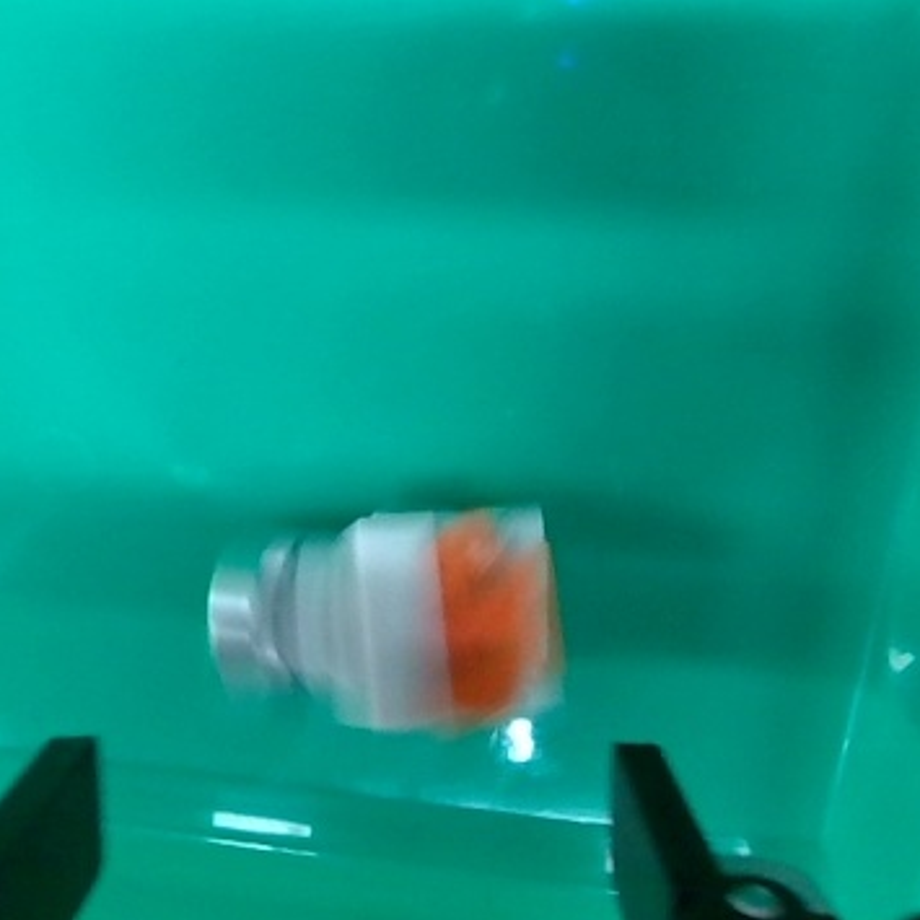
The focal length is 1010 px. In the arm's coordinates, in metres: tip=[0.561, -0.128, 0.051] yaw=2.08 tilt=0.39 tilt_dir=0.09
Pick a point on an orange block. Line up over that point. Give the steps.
Orange block: pixel (413, 615)
Where the gripper would land: (399, 623)
Offset right in the picture ≈ 0.003 m
Offset up in the picture ≈ 0.001 m
Picture right, in the arm's axes = (cos(yaw), sin(yaw)) = (cos(2.08), sin(2.08)) = (-0.487, 0.873)
Picture up, in the arm's axes = (-sin(yaw), cos(yaw)) = (-0.873, -0.487)
Move = offset right × picture right + offset up × picture up = 0.003 × (-0.487, 0.873) + 0.001 × (-0.873, -0.487) = (-0.002, 0.002) m
Goal = tip + move = (0.561, -0.128) + (-0.002, 0.002) = (0.559, -0.126) m
Distance to move = √((-0.002)² + 0.002²) = 0.003 m
Lined up before moving (within 0.02 m)? 0.003 < 0.02, so yes
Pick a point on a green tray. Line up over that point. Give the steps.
Green tray: pixel (358, 151)
Where the gripper would land: (399, 623)
Offset right in the picture ≈ -0.008 m
Offset up in the picture ≈ 0.088 m
Picture right, in the arm's axes = (cos(yaw), sin(yaw)) = (cos(2.08), sin(2.08)) = (-0.487, 0.873)
Picture up, in the arm's axes = (-sin(yaw), cos(yaw)) = (-0.873, -0.487)
Move = offset right × picture right + offset up × picture up = -0.008 × (-0.487, 0.873) + 0.088 × (-0.873, -0.487) = (-0.073, -0.050) m
Goal = tip + move = (0.561, -0.128) + (-0.073, -0.050) = (0.488, -0.178) m
Distance to move = √((-0.073)² + (-0.050)²) = 0.088 m
Lined up before moving (within 0.02 m)? 0.088 ≥ 0.02, so no
